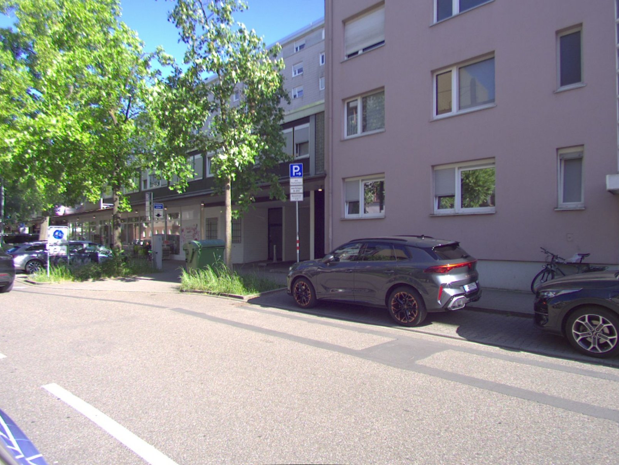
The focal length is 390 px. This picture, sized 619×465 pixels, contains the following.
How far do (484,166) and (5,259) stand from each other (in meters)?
13.5

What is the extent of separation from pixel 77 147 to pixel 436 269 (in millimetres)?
13667

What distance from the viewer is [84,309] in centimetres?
895

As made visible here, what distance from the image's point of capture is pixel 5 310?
8.91 m

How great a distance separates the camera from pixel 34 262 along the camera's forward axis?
15.2 metres

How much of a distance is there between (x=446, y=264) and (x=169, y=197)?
23573mm

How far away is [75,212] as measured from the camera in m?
34.4

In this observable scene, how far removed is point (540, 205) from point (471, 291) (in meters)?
4.01

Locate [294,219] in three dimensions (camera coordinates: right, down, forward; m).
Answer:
(-0.90, -0.74, 23.07)

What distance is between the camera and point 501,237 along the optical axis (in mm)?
9963

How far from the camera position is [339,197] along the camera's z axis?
1371cm

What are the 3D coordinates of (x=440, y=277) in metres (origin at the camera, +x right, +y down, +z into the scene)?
(2.28, 0.76, 6.71)

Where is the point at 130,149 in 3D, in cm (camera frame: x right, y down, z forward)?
(-765, -344, 1651)

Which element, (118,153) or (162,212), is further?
(162,212)

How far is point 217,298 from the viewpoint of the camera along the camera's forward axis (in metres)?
11.1

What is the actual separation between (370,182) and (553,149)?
5401 millimetres

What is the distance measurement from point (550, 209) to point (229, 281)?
28.4ft

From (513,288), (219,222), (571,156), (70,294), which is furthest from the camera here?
(219,222)

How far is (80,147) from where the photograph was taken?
1412 centimetres

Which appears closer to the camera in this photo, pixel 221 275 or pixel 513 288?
pixel 513 288

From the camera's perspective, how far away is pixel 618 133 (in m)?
8.37

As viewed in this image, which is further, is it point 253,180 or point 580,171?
point 253,180

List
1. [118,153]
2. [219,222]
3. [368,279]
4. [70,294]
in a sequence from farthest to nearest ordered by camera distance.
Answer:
[219,222], [118,153], [70,294], [368,279]
